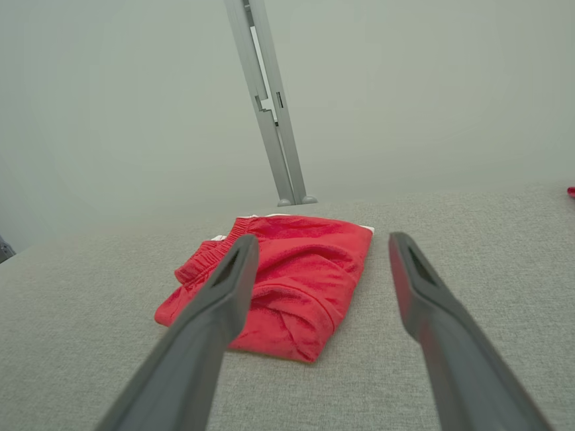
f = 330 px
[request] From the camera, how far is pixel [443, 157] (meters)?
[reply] 0.724 m
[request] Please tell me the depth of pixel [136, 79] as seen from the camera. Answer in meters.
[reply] 0.792 m
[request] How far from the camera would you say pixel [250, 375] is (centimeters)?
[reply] 24.2 cm
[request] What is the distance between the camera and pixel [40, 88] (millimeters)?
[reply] 849 mm
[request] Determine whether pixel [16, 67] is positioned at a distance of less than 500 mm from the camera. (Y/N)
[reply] N
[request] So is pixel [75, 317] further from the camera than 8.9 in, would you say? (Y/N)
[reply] Y
